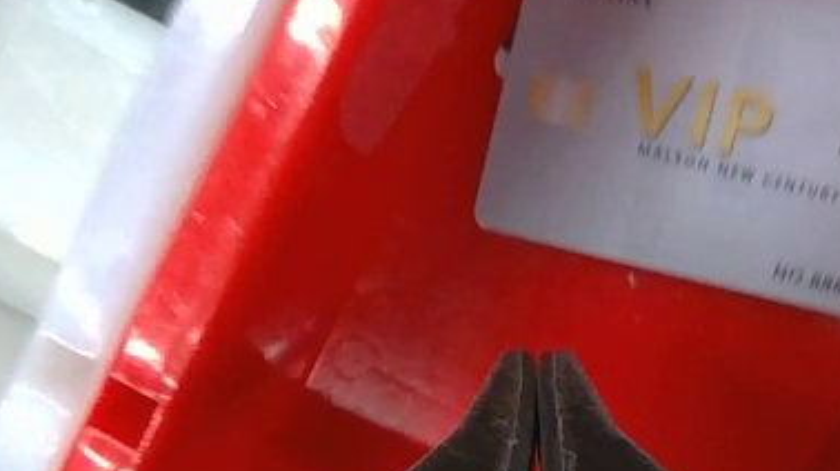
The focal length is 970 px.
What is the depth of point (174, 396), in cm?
12.1
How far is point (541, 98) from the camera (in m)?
0.185
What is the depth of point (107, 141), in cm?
19.2
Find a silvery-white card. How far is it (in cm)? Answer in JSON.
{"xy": [727, 141], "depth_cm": 18.7}
